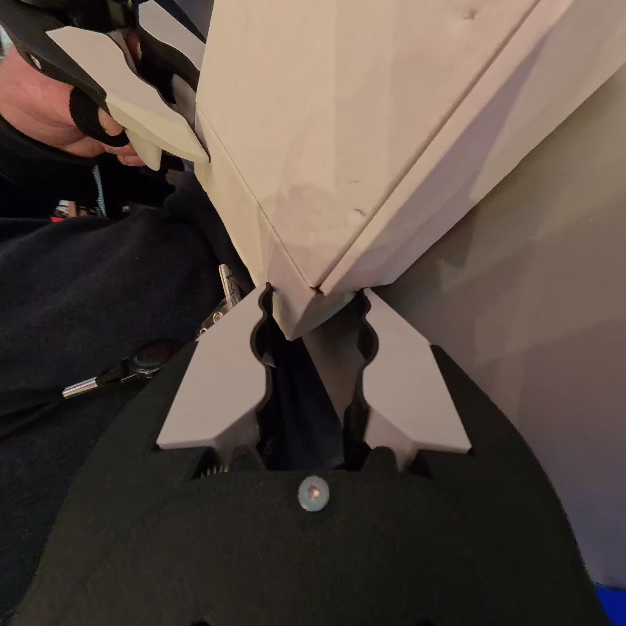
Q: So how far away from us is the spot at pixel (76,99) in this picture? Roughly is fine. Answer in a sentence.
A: The image puts the spot at pixel (76,99) at a depth of 0.16 m.
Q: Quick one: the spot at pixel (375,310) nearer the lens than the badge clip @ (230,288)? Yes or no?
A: yes
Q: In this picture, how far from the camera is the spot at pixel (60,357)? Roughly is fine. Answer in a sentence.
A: Seen from the camera, the spot at pixel (60,357) lies at a depth of 0.17 m.
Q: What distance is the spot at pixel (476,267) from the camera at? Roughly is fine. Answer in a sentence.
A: The distance between the lens and the spot at pixel (476,267) is 0.12 m.
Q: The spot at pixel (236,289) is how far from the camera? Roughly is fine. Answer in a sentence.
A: Judging by eye, the spot at pixel (236,289) is 0.19 m from the camera.
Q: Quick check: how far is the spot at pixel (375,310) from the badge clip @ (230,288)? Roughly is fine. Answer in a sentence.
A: The distance from the spot at pixel (375,310) to the badge clip @ (230,288) is 0.11 m.
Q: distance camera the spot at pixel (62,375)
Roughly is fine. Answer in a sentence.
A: The camera sees the spot at pixel (62,375) at a depth of 0.16 m.
